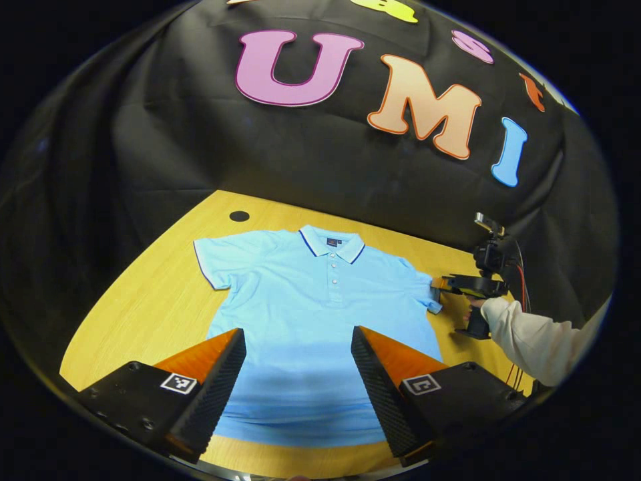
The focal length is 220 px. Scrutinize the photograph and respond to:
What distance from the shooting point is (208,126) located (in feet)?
1.533

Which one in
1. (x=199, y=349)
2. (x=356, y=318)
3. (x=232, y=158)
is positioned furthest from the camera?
(x=232, y=158)

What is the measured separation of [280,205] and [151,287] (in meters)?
0.449

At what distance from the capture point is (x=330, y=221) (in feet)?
2.030

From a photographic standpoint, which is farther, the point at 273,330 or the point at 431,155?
the point at 431,155

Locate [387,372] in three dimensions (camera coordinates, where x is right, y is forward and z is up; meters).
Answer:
(0.037, 0.087, -0.077)

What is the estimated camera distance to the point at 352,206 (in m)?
0.620

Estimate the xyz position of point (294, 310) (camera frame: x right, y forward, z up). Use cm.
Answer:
(-4.2, 33.3, -13.1)

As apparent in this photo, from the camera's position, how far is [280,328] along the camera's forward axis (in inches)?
11.71

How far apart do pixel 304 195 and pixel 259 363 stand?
0.507 metres

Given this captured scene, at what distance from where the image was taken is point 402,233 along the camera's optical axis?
2.176 feet

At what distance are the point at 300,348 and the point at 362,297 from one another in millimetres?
166

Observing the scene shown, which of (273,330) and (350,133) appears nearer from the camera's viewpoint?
(273,330)

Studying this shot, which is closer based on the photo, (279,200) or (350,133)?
(350,133)

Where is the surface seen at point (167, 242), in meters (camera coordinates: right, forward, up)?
(-0.338, 0.388, -0.002)

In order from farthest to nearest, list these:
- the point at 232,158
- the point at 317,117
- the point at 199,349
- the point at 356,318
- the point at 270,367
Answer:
the point at 232,158 → the point at 317,117 → the point at 356,318 → the point at 270,367 → the point at 199,349

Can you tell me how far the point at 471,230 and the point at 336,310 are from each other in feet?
1.940

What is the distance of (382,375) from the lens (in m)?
0.085

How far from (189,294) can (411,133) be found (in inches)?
25.57

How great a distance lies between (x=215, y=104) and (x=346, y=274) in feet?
2.004

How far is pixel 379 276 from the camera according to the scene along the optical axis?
449 mm

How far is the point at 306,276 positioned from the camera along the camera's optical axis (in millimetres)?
407

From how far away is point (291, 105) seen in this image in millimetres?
437
